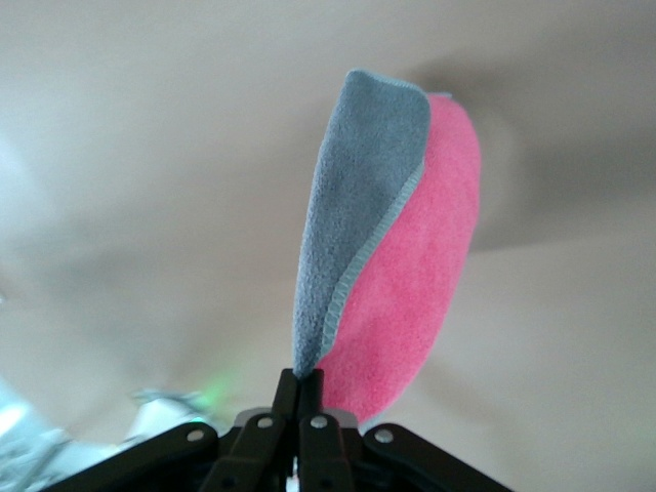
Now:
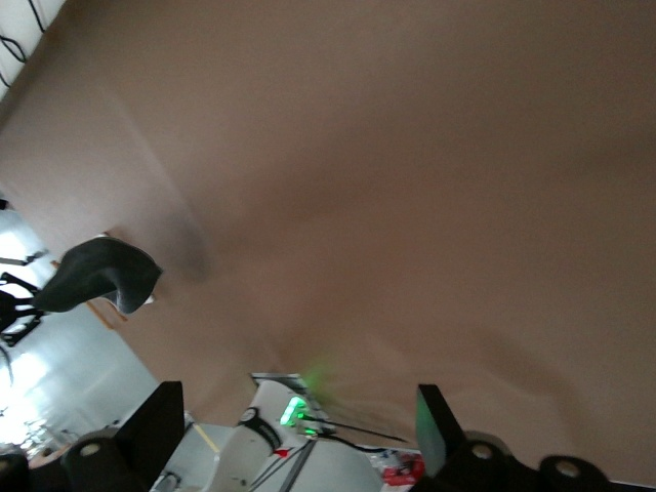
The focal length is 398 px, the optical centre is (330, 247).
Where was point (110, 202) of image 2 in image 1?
out of view
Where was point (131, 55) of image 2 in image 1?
out of view
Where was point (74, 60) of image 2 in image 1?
out of view
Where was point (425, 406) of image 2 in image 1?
on the gripper
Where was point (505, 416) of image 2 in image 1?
hidden
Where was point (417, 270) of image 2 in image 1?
hidden
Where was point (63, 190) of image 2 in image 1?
out of view
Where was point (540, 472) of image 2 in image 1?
on the gripper
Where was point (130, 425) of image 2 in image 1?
on the gripper
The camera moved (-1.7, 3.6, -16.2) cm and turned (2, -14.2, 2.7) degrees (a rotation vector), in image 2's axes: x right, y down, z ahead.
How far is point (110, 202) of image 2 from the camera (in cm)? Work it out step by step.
In image 1: out of view, so can't triangulate
Estimated depth ≈ 92.8 cm
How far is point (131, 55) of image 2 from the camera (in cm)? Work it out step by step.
In image 1: out of view, so can't triangulate
Estimated depth ≈ 66.6 cm
